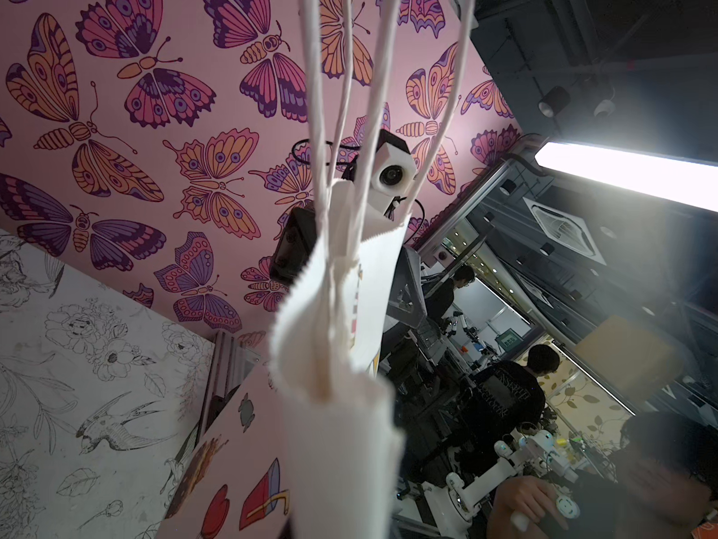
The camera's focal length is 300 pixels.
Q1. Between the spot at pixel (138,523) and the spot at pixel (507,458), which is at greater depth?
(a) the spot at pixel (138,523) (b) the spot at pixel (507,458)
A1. b

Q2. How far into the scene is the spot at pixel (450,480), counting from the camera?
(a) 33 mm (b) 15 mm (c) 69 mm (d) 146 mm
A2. c

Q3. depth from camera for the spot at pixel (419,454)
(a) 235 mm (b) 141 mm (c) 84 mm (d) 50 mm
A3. c

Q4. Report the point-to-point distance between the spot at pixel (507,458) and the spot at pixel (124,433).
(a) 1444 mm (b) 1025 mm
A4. b

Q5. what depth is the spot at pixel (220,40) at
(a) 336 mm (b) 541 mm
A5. b

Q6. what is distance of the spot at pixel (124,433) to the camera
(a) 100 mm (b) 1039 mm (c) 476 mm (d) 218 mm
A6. c

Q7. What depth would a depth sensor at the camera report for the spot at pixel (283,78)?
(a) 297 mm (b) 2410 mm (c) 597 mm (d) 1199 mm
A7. c

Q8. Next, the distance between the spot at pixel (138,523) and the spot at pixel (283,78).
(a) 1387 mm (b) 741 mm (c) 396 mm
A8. b

